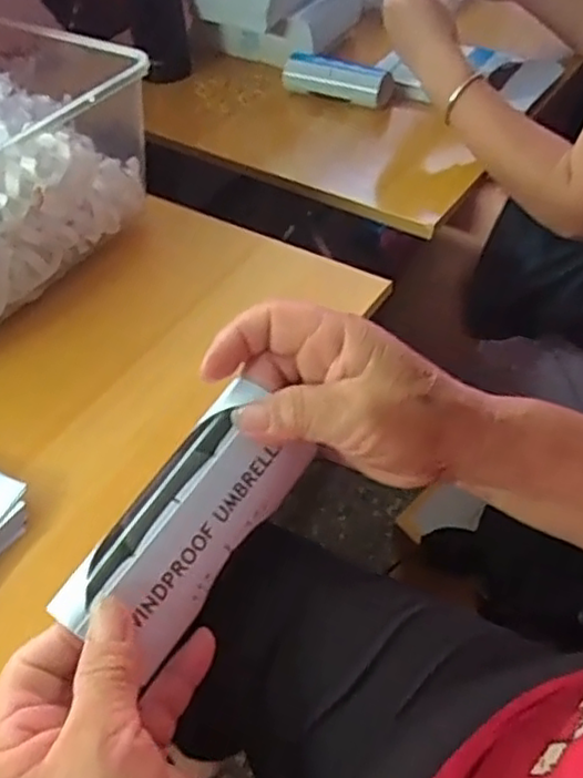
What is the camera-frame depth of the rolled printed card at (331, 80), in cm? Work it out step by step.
Edge pixels: (283, 68), (393, 92)
Physical span across the view ≈ 13.0 cm
Span in pixels = √((393 - 283)² + (92 - 68)²) = 113 px
Focal length ≈ 720 px
Distance = focal length · physical span / span in pixels = 720 · 13.0 / 113 = 82.8 cm
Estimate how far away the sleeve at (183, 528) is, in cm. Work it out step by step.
Edge pixels: (267, 391), (78, 638)
Physical span across the view ≈ 12.4 cm
Span in pixels = √((267 - 78)² + (638 - 391)²) = 311 px
Distance = focal length · physical span / span in pixels = 720 · 12.4 / 311 = 28.7 cm
